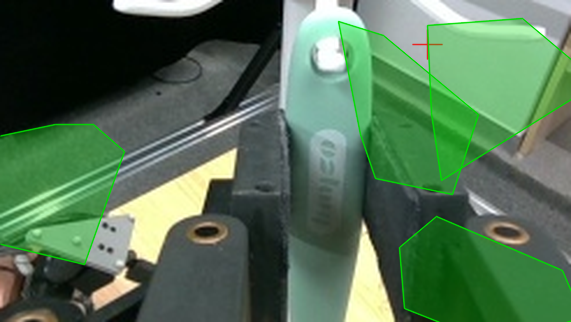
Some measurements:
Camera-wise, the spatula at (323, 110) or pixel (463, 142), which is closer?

the spatula at (323, 110)

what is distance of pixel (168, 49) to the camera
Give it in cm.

169 centimeters

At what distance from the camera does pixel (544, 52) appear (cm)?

139 centimeters

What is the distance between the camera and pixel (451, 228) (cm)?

8 centimeters

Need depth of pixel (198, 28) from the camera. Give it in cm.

174 centimeters

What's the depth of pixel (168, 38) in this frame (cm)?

166 centimeters

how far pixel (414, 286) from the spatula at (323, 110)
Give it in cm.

4 centimeters

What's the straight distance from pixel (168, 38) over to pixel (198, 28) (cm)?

13 centimeters

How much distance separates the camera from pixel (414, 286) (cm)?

8 centimeters

